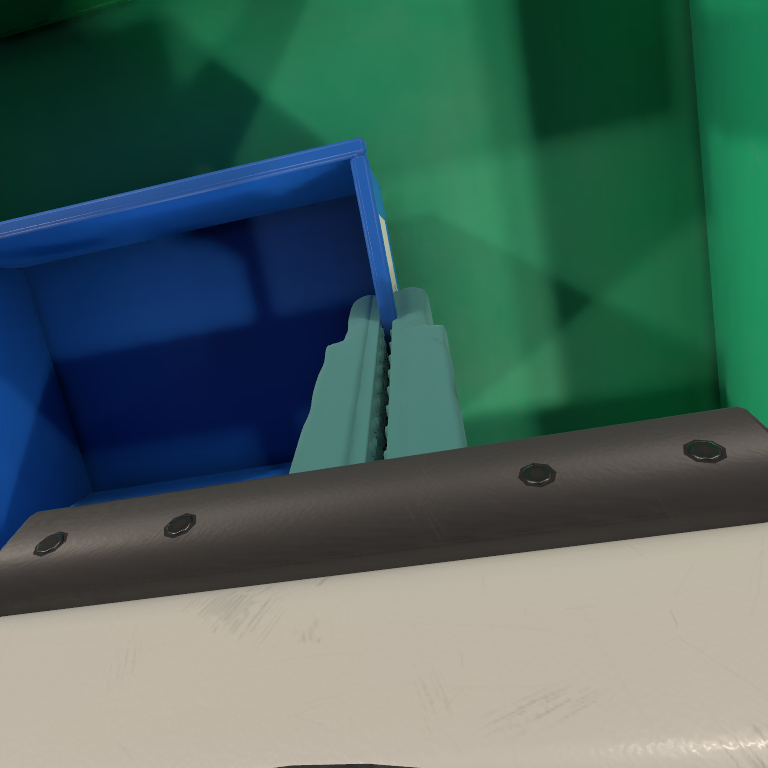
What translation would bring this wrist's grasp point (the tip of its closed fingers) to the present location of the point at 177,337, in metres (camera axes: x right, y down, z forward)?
(-0.093, 0.002, 0.038)

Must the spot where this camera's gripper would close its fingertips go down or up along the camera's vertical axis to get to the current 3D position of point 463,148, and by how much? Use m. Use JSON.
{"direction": "up", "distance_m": 0.073}

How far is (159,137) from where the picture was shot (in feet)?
0.717

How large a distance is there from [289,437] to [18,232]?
12.0cm

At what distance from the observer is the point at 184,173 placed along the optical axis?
22.0 cm

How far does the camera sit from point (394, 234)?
21.7 centimetres

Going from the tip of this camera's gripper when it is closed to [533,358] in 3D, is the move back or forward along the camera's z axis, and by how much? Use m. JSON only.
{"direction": "forward", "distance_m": 0.038}

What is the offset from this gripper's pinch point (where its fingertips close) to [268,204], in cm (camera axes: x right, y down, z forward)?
(-4.6, -4.4, 0.5)

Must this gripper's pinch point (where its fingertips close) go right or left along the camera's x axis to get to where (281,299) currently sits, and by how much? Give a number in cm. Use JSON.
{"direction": "left", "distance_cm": 4.6}

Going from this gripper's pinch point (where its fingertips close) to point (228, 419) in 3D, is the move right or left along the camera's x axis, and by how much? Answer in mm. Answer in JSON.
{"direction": "left", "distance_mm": 72}

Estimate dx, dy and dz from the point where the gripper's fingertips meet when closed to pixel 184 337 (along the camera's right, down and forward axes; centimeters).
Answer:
(-8.9, 0.2, 3.8)

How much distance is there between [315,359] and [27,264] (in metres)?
0.126

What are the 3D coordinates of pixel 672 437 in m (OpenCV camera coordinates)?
(0.038, 0.007, 0.069)

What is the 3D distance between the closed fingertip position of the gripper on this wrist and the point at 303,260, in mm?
53

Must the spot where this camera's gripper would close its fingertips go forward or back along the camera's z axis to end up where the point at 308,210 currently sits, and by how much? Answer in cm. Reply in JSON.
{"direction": "forward", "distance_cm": 2.2}

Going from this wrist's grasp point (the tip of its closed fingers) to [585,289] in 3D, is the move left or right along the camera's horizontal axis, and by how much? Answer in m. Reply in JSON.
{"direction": "right", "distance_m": 0.080}

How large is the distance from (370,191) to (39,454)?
0.575 ft

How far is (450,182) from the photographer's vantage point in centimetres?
21.1

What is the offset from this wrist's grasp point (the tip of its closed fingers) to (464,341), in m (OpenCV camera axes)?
(0.031, 0.003, 0.039)

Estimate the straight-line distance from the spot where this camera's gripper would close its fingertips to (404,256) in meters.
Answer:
0.048
